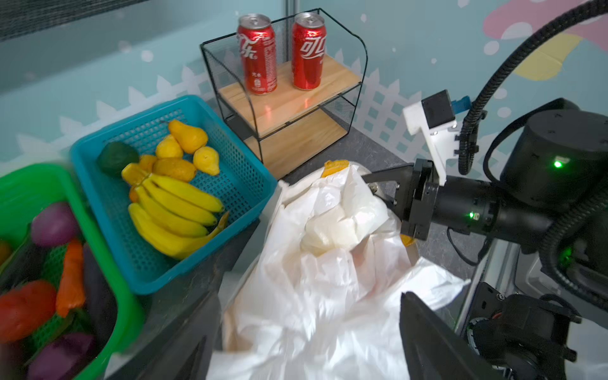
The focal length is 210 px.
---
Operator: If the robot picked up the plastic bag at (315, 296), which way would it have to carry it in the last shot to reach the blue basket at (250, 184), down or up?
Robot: up
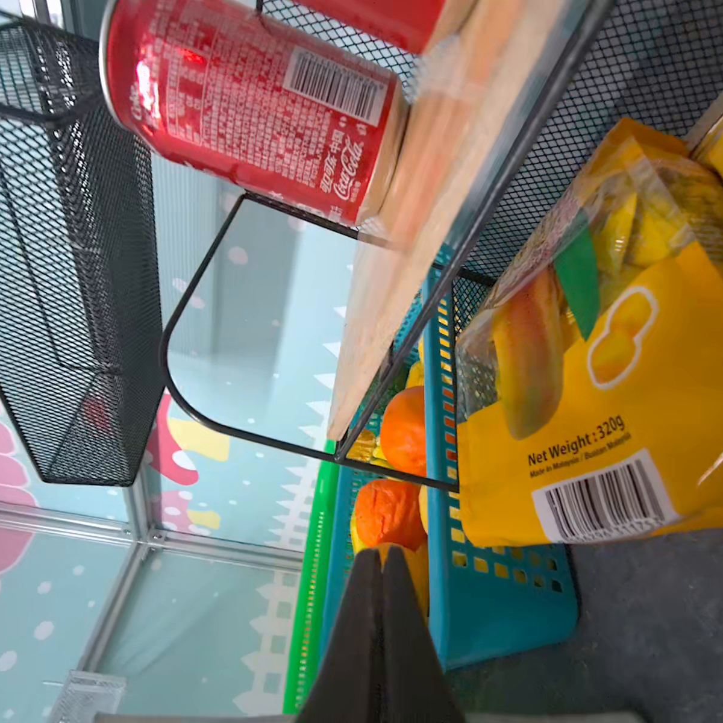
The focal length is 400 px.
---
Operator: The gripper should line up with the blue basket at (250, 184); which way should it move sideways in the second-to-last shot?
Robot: left
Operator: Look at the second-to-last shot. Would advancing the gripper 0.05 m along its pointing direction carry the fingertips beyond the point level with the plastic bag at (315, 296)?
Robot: No
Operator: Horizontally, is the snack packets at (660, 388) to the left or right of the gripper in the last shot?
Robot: right
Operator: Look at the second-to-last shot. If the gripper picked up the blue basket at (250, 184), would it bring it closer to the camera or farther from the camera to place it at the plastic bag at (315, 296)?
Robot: closer
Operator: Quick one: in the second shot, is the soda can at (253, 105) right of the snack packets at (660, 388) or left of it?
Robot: left
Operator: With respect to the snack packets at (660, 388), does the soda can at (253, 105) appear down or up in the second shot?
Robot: up
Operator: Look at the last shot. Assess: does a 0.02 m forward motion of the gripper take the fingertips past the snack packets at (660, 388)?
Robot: No
